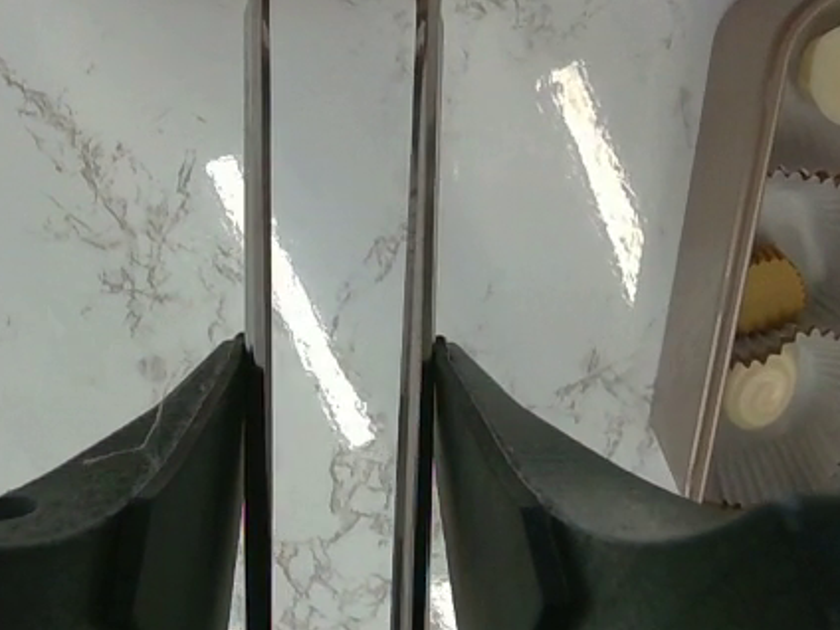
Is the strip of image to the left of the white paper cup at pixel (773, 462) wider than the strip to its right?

yes

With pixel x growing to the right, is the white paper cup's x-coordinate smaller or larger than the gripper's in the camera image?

larger

